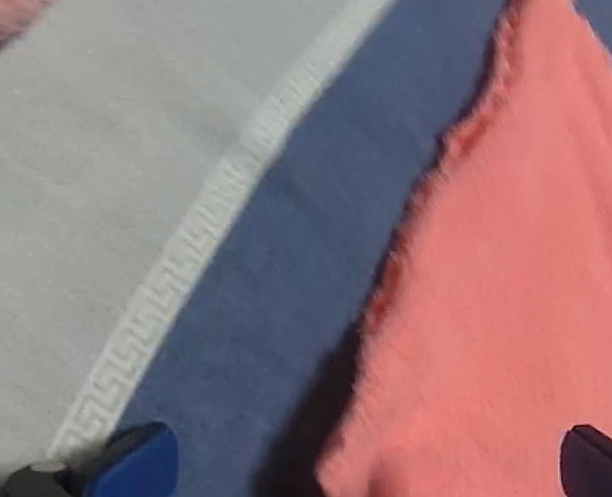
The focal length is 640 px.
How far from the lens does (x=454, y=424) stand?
0.221 metres

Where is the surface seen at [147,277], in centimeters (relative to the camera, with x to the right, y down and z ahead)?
(-4.7, 0.8, 18.4)

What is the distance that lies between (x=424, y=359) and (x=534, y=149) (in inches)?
4.51

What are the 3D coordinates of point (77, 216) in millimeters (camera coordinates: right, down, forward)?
(-66, -10, 176)

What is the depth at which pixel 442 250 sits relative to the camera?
0.779ft

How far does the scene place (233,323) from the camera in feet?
0.645

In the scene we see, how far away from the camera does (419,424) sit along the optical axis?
0.214 meters

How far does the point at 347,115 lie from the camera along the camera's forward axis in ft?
0.795

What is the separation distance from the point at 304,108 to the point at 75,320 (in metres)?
0.113

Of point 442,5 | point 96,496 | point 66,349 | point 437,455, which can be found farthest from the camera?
point 442,5

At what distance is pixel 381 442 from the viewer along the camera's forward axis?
20.4 centimetres

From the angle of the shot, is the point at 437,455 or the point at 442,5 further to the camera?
the point at 442,5

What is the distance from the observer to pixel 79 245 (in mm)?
175

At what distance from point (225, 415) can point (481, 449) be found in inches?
3.91

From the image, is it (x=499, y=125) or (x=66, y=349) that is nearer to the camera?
(x=66, y=349)

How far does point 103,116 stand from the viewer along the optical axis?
7.38 inches

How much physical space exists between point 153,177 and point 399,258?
0.094 m

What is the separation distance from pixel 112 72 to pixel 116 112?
1.4cm

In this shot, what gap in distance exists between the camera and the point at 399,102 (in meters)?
0.259

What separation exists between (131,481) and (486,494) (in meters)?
0.149

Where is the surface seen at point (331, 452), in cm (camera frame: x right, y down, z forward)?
(0.7, 6.4, 19.4)

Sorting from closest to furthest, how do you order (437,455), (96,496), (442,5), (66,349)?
(96,496) < (66,349) < (437,455) < (442,5)

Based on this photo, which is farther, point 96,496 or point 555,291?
point 555,291
